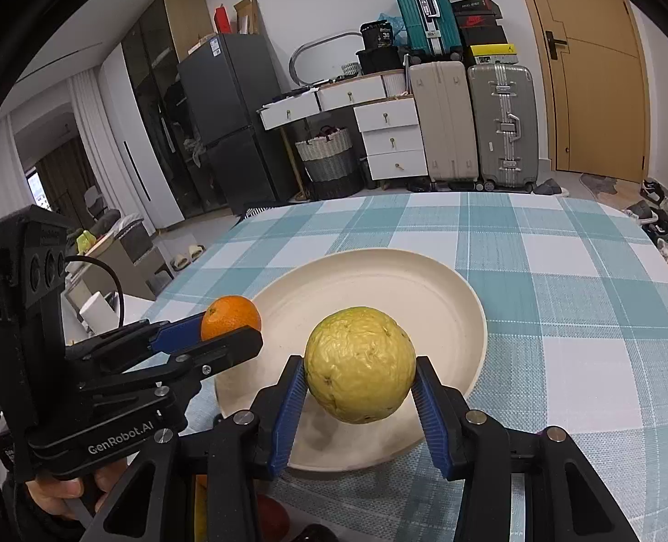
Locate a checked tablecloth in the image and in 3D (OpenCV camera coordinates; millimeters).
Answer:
(574, 346), at (178, 52, 146)

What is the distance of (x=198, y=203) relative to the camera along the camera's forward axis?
9.443 feet

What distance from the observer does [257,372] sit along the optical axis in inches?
8.41

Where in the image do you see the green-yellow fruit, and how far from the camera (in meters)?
[360, 365], 0.098 meters

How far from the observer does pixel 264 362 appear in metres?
0.222

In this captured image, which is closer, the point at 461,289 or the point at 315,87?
the point at 461,289

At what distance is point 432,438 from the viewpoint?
75mm

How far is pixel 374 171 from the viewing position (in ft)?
6.034

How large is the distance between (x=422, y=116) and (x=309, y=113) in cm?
72.1

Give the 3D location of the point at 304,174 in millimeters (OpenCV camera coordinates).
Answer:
(-248, -802, 2214)

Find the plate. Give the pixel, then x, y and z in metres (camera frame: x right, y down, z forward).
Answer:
(391, 282), at (0.053, 0.010, 0.255)

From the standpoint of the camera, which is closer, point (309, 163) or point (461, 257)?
point (461, 257)

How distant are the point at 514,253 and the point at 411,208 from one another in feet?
0.582

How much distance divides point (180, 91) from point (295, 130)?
123.9 centimetres

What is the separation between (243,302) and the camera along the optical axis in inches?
7.91

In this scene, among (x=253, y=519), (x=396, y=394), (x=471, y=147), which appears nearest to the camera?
(x=253, y=519)

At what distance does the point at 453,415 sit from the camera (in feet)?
0.236

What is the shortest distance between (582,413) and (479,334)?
0.311 ft

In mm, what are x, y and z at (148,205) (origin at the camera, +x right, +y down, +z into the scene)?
(-2385, -885, 2958)

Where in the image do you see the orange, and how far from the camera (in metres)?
[229, 316], 0.188 metres

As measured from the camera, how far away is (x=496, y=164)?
5.102 feet
